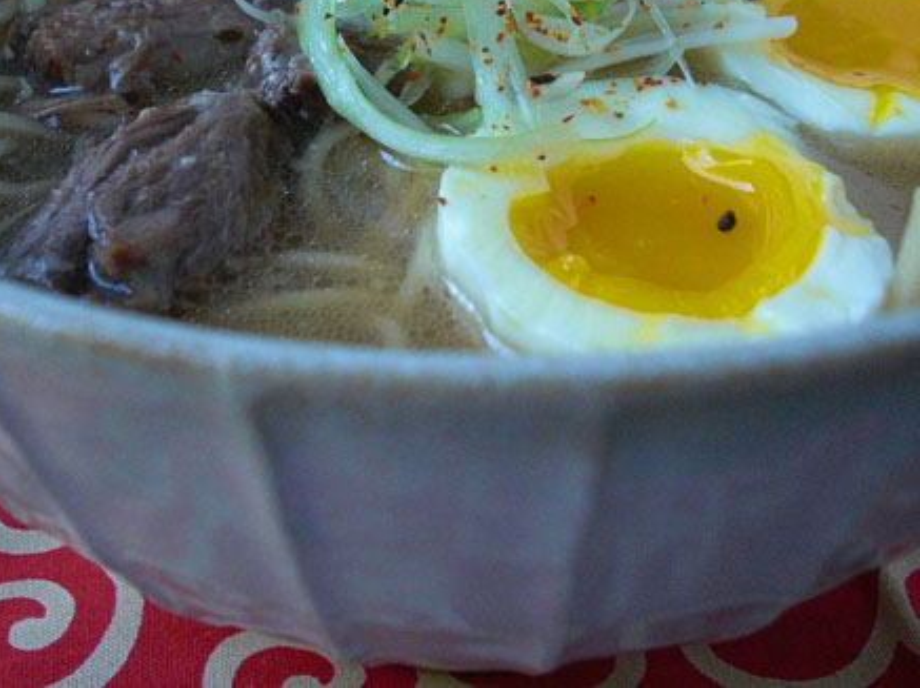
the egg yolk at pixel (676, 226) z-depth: 235 millimeters
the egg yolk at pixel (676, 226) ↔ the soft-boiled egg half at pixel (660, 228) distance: 2 millimeters
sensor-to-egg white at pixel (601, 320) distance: 219 millimeters
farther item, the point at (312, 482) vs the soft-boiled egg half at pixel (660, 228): the soft-boiled egg half at pixel (660, 228)
